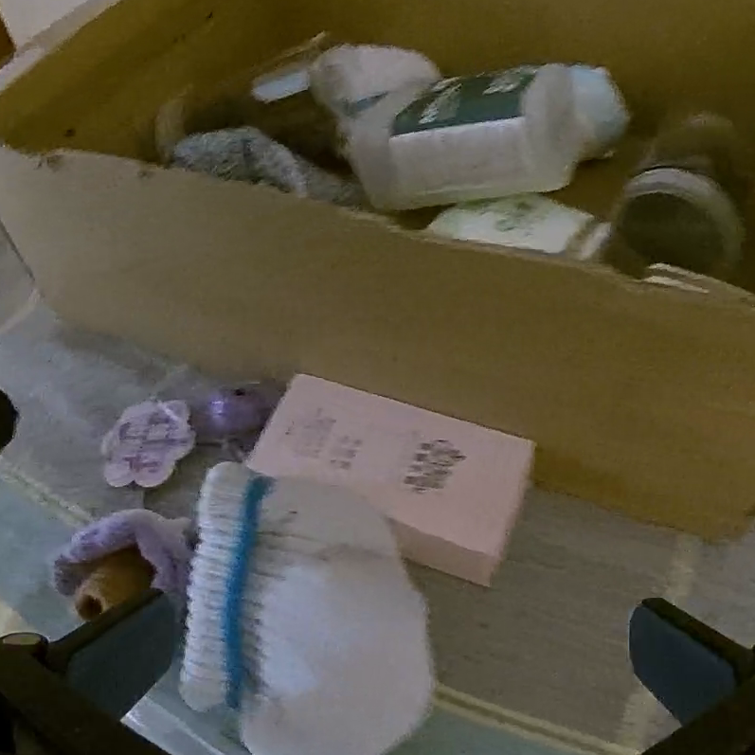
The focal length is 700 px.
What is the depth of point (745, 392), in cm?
14.4
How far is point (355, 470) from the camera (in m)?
0.20
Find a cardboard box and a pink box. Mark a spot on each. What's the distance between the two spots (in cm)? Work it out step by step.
Cardboard box: at (430, 318), depth ≈ 17.1 cm
Pink box: at (402, 479), depth ≈ 19.9 cm
Gap across the image ≈ 4.2 cm
Depth gap = 19.9 - 17.1 = 2.8 cm
Straight-line distance = √(gap across the image² + depth gap²) = √(4.2² + 2.8²) = 5.0 cm
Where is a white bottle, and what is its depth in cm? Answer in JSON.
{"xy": [477, 134], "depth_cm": 24.3}
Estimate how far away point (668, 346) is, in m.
0.14
